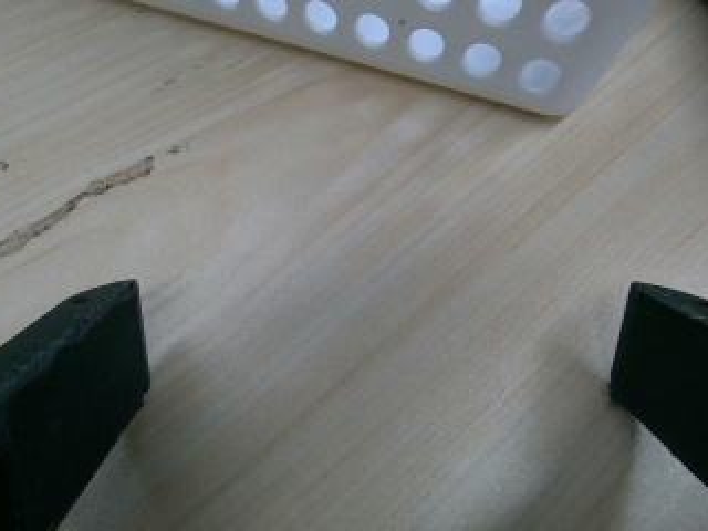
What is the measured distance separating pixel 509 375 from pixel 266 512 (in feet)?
0.20

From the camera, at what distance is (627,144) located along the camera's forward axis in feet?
0.45

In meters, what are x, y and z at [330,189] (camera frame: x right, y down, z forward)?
(-0.006, -0.020, 0.126)

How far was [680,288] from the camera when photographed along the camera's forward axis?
119 millimetres

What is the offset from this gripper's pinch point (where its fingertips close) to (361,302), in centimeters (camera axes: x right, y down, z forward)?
(-0.4, 0.1, 0.0)

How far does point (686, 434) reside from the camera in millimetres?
77

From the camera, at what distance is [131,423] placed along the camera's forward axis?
0.10 metres

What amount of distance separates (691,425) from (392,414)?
0.05m

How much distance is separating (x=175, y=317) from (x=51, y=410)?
51mm

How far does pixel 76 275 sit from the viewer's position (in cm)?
11.4

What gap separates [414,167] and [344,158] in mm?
19

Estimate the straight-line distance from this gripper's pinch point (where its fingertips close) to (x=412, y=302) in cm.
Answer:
0.9

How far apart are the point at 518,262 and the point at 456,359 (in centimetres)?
3.0

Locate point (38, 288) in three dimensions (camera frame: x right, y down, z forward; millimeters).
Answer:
(-76, 6, 112)

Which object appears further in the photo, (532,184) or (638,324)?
(532,184)

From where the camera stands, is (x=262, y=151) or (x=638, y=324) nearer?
(x=638, y=324)

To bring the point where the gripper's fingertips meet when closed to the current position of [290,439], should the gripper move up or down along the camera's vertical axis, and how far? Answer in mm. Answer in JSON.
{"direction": "down", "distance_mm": 29}

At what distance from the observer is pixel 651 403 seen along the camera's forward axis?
83mm

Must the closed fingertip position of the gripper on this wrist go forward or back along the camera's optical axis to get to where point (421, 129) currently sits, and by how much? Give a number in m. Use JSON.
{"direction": "forward", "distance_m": 0.022}

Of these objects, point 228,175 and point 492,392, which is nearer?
point 492,392

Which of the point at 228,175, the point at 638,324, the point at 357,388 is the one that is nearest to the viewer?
the point at 638,324

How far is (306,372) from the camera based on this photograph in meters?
0.11

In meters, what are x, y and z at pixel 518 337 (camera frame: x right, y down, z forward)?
(0.038, 0.017, 0.112)

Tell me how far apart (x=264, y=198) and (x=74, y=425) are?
74 millimetres

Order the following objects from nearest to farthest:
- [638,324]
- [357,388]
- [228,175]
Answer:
[638,324]
[357,388]
[228,175]

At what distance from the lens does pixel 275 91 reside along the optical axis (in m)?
0.14

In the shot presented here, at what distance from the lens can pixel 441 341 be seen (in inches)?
4.37
